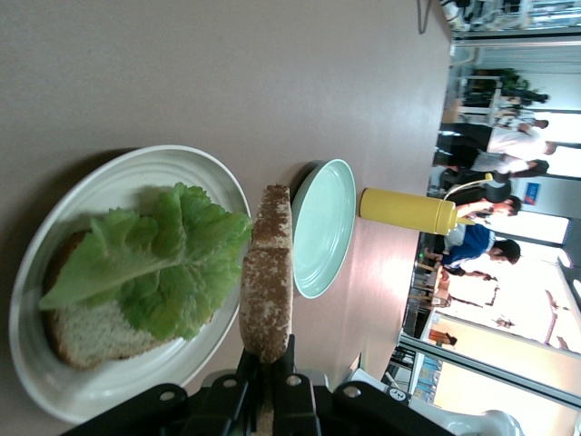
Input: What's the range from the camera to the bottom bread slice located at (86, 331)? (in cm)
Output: approximately 23.1 cm
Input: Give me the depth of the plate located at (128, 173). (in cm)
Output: approximately 23.7 cm
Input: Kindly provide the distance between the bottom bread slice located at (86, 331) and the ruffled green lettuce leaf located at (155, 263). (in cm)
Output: approximately 6.4 cm
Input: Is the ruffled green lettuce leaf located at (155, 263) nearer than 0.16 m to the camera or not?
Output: no
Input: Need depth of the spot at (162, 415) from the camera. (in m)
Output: approximately 0.102 m
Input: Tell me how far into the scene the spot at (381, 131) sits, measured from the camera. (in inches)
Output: approximately 29.0 in
